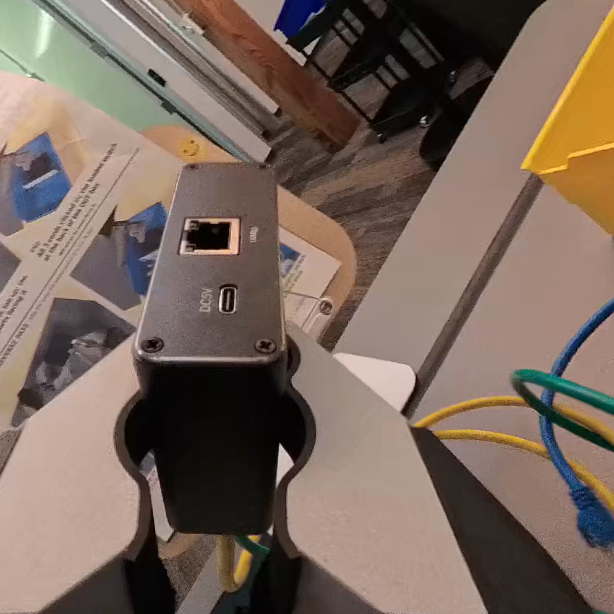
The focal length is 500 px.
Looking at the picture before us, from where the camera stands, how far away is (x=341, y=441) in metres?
0.090

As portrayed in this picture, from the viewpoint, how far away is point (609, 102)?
45.5cm

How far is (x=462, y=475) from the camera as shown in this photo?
8.6 centimetres

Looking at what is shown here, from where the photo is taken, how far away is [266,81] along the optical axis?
3013 mm

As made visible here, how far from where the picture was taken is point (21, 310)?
38.7cm

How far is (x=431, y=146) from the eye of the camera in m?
2.219

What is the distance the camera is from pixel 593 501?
302 mm

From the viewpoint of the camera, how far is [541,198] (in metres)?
0.553

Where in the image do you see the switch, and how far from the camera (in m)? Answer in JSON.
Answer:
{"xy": [217, 285], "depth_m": 0.104}
